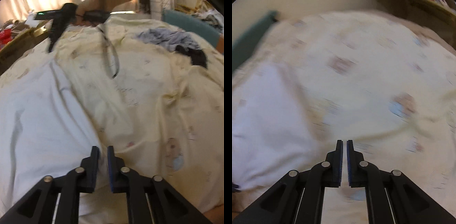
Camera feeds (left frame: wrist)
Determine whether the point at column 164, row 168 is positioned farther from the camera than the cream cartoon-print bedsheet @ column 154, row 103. no
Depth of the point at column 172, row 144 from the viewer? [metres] About 0.119 m from the camera.
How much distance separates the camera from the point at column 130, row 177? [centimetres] 6.8 cm or so.
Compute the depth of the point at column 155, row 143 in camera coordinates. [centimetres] Around 11.8 cm.
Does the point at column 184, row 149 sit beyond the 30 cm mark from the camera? no
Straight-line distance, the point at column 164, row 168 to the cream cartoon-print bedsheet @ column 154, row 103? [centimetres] They're about 9.4 cm apart.
